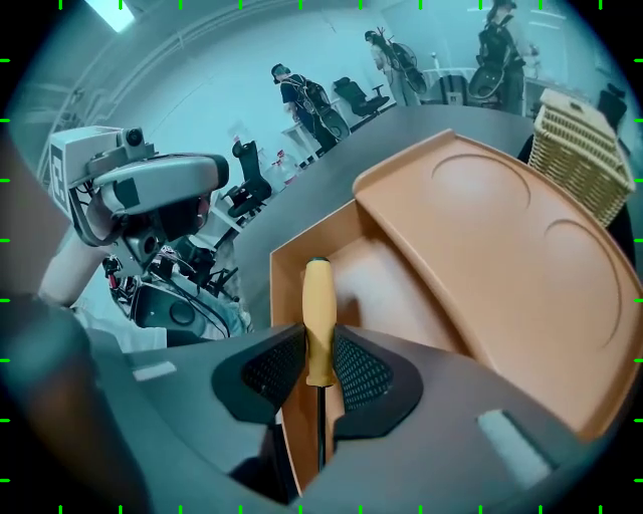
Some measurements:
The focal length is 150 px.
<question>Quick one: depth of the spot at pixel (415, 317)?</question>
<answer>approximately 11.2 cm</answer>
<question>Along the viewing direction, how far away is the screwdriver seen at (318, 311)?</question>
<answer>approximately 10.6 cm</answer>
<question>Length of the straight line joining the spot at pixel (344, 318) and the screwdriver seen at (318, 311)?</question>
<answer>approximately 5.1 cm</answer>
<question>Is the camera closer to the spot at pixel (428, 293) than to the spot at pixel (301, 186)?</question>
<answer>yep</answer>
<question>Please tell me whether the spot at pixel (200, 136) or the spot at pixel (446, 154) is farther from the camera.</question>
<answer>the spot at pixel (200, 136)</answer>
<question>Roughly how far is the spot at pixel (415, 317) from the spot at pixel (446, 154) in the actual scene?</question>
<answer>approximately 15.9 cm</answer>
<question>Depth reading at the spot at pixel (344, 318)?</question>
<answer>approximately 14.4 cm</answer>
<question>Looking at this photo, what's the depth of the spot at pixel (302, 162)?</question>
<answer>approximately 245.9 cm</answer>
